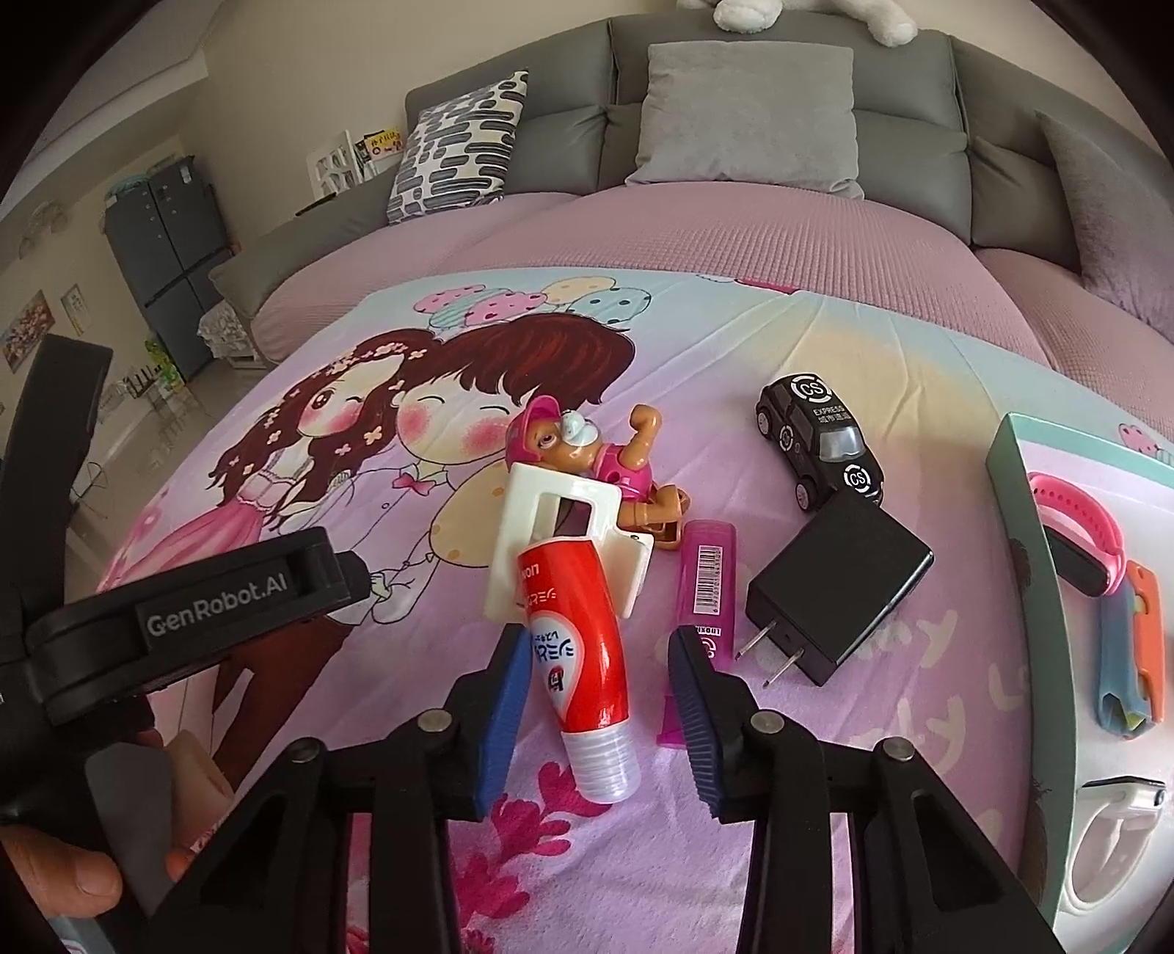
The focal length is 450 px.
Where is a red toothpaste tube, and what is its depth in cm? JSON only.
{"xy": [572, 627], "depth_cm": 11.3}
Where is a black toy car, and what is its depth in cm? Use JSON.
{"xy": [805, 419], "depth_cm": 15.9}
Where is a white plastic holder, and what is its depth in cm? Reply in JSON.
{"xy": [536, 492], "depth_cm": 13.2}
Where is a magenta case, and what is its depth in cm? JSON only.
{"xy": [706, 581], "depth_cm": 14.3}
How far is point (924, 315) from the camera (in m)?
0.267
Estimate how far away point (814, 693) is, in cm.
12.1
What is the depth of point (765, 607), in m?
0.124
